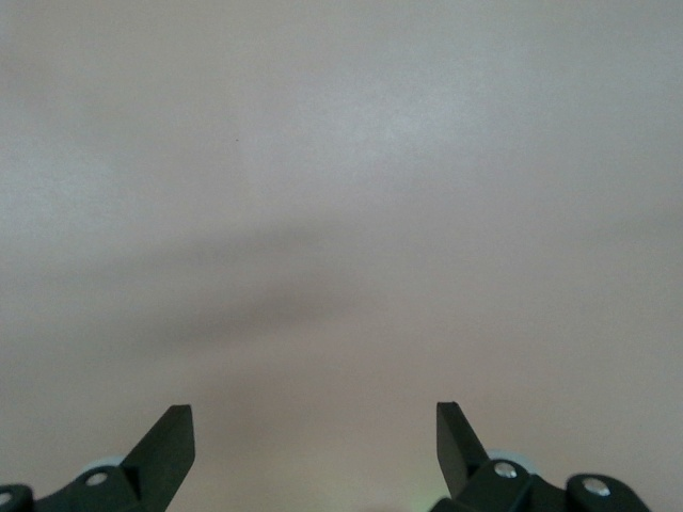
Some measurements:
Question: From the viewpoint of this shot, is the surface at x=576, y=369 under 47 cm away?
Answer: Nope

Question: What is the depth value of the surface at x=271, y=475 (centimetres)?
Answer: I'd say 67.1 cm.

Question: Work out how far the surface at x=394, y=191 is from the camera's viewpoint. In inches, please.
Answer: It's 22.8 in away.

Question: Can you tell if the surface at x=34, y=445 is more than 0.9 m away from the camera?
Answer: Nope

